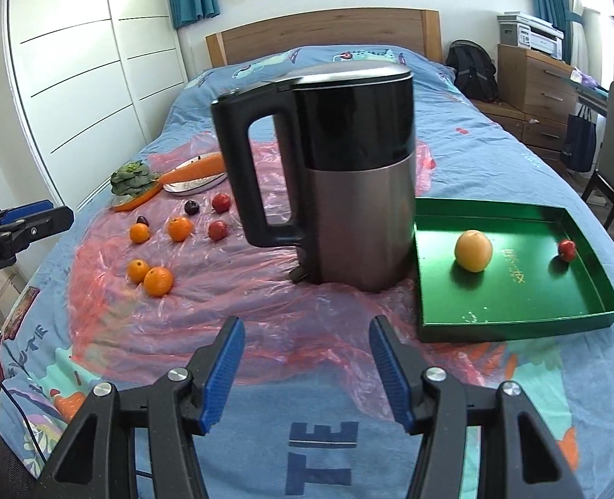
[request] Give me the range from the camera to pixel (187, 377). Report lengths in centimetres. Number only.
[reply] 7.3
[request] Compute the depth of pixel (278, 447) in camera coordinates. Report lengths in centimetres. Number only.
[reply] 19.1
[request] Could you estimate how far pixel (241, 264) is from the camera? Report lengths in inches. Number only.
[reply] 14.3
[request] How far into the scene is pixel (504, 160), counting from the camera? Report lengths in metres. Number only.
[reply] 0.490
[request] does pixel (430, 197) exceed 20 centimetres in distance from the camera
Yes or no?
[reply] Yes
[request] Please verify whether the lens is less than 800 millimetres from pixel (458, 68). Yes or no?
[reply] No
